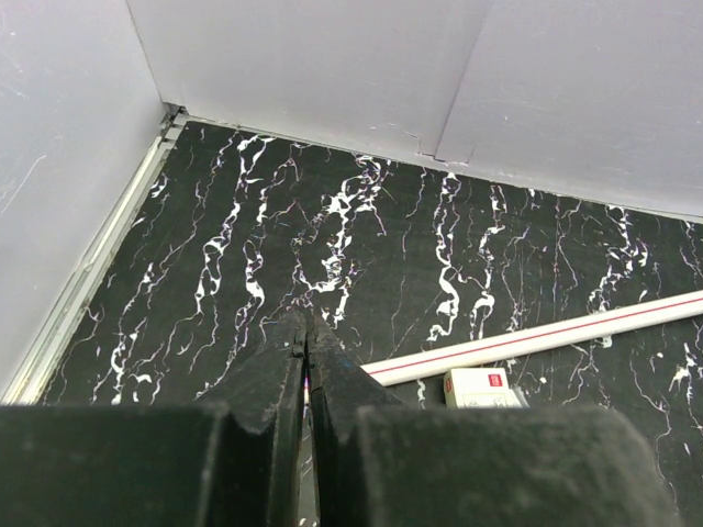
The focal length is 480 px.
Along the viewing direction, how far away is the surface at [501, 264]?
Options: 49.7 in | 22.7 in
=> 22.7 in
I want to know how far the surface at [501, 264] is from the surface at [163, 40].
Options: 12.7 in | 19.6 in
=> 19.6 in
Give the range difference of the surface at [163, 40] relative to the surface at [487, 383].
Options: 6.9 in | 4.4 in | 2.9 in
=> 4.4 in
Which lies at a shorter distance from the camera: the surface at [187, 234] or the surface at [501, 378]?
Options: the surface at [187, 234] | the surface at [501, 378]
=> the surface at [501, 378]
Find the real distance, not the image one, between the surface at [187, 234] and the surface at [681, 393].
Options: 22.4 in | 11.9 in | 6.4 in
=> 22.4 in
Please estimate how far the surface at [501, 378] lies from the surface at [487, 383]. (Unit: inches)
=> 0.6 in
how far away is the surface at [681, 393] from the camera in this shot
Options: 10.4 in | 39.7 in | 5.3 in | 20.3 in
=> 20.3 in
